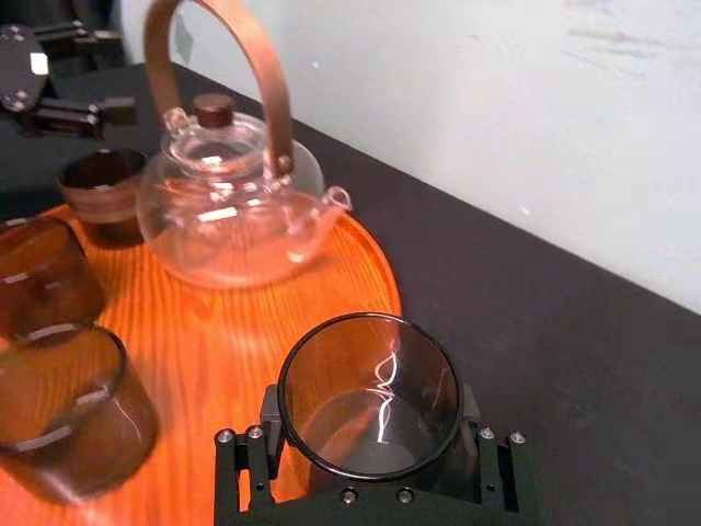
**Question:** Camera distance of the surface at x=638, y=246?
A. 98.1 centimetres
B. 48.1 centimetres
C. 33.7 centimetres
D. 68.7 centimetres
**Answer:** C

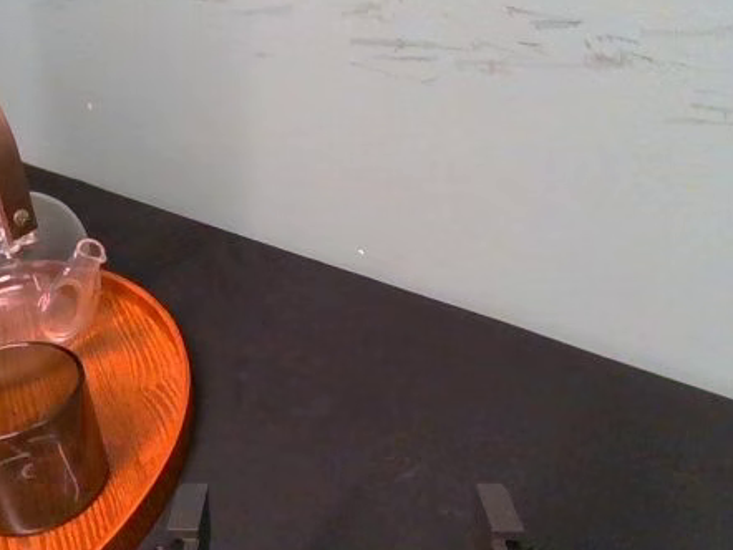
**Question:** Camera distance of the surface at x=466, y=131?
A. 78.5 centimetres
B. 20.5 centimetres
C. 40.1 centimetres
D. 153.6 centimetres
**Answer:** C

